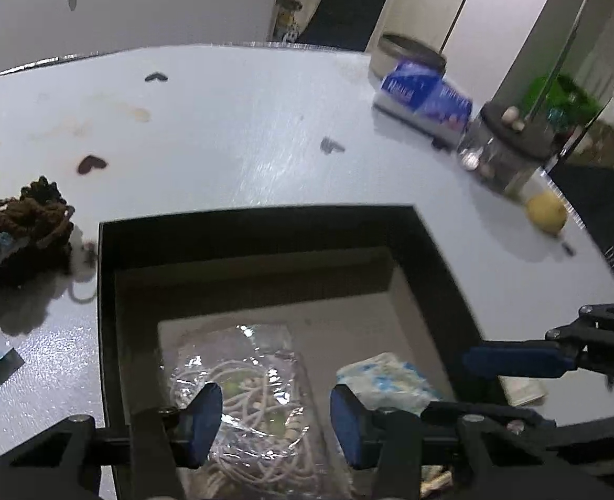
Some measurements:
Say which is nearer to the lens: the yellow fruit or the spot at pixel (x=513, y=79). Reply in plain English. The closer one is the yellow fruit.
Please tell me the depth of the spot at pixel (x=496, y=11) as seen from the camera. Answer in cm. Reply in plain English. Roughly 140.6 centimetres from the viewpoint.
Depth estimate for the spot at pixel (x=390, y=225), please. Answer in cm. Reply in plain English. Looks like 26.5 centimetres.
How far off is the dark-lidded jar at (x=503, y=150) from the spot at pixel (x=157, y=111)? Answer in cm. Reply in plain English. Somewhere around 38.5 centimetres.
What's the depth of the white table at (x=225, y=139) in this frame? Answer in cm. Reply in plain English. I'd say 36.7 centimetres.
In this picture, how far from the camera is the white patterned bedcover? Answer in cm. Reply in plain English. I can't tell, because I don't see any white patterned bedcover.
